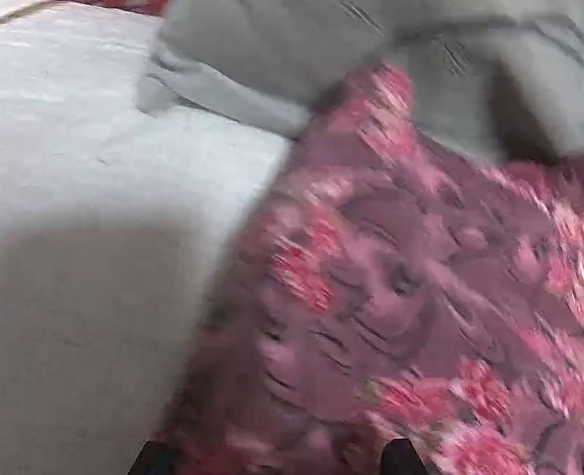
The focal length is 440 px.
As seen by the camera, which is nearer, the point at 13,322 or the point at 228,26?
the point at 13,322

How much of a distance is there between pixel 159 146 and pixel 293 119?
6.6 centimetres

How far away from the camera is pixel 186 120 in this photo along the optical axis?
21.9cm

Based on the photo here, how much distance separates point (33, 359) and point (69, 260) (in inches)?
1.62

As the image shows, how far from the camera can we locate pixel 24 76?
0.742 feet

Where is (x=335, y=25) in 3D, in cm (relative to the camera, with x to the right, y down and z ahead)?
(2.0, -9.8, 18.4)

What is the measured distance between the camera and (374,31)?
0.184m

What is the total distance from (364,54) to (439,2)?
44 mm

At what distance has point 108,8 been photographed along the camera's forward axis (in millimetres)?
333

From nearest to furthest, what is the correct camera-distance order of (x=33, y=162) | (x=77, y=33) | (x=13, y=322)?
(x=13, y=322) → (x=33, y=162) → (x=77, y=33)

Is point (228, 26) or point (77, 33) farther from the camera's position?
point (77, 33)

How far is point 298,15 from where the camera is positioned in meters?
0.183

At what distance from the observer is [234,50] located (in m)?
0.195

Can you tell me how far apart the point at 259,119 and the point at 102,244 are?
101mm

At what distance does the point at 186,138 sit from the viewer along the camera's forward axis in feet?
0.688

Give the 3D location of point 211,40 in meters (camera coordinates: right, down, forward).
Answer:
(-0.036, -0.095, 0.193)

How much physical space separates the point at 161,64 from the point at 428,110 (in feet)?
0.431

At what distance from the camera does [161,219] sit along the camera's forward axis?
17.5 cm

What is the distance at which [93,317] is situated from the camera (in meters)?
0.140

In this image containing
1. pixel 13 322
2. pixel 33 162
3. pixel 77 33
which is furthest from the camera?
pixel 77 33

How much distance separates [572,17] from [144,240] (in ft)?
0.763

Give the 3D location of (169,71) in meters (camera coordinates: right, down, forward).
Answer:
(-0.060, -0.087, 0.208)
